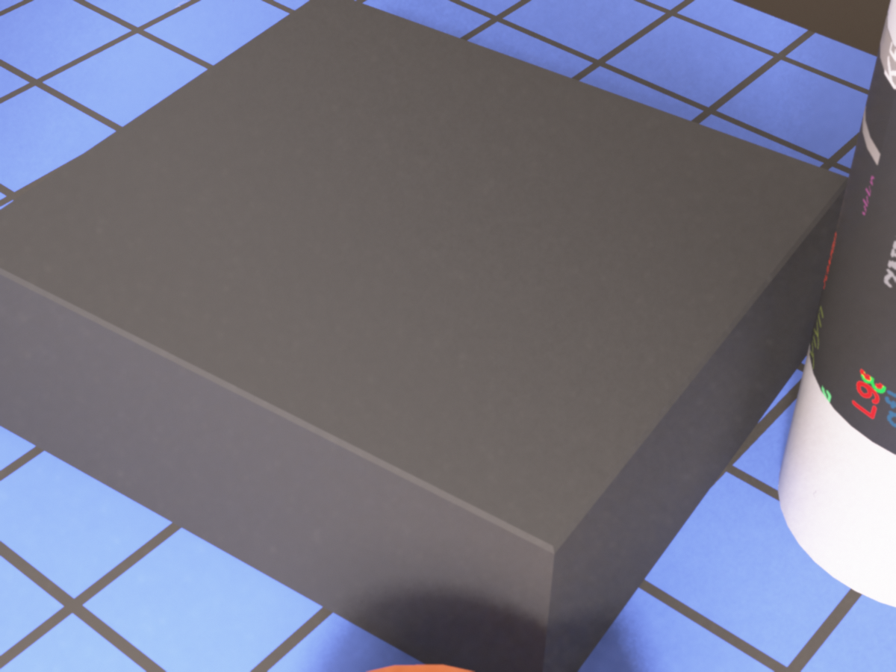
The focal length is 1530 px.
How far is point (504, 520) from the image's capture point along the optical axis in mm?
258

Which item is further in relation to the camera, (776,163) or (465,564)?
(776,163)

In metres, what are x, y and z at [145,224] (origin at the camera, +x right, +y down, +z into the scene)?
(-0.063, -0.023, 0.317)

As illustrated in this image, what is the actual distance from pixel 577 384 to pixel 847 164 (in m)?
0.177

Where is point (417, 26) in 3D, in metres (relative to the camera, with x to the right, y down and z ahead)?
(-0.008, -0.077, 0.378)

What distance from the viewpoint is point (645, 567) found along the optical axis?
0.311 m

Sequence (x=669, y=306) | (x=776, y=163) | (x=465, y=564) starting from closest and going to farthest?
(x=465, y=564), (x=669, y=306), (x=776, y=163)

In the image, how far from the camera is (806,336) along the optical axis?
1.174 feet

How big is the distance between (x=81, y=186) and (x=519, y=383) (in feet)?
0.358

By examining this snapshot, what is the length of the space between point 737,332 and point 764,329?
0.020 m

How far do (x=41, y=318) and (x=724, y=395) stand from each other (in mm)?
139

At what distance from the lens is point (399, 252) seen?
12.27 inches

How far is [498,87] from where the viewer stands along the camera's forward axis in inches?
14.11

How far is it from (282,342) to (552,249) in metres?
0.061

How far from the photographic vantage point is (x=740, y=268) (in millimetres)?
310

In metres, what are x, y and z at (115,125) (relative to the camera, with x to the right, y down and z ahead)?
(-0.095, -0.060, 0.435)

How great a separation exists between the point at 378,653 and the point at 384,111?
124 mm

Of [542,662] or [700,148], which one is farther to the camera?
[700,148]

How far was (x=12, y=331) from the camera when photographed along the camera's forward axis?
0.316 m

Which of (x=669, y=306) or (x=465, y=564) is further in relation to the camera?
(x=669, y=306)

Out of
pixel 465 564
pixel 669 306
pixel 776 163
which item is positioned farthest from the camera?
pixel 776 163

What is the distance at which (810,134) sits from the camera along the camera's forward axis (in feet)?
1.436

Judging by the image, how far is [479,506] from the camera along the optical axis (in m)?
0.261
